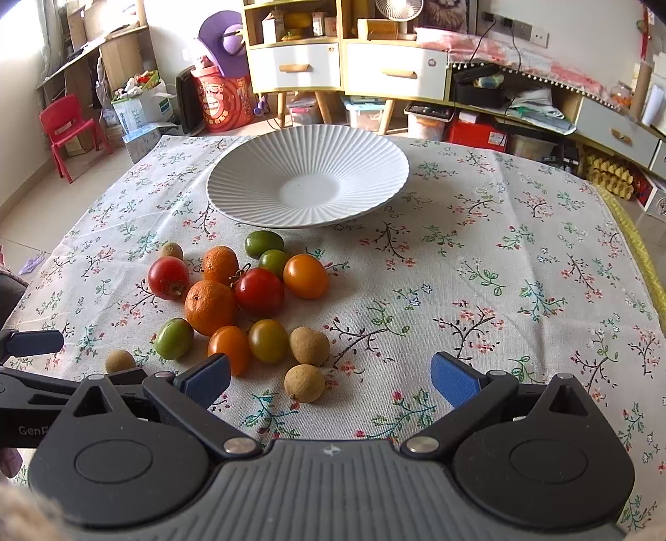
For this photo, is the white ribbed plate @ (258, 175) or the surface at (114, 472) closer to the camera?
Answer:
the surface at (114, 472)
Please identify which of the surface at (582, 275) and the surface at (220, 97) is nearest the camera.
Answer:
the surface at (582, 275)
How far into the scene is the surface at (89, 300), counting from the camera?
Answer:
about 0.254 metres
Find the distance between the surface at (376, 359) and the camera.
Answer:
about 0.199 metres
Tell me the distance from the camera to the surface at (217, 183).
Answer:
about 0.290 metres
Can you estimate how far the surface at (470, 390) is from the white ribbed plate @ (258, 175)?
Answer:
about 0.310 metres
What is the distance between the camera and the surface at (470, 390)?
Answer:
about 0.092 metres
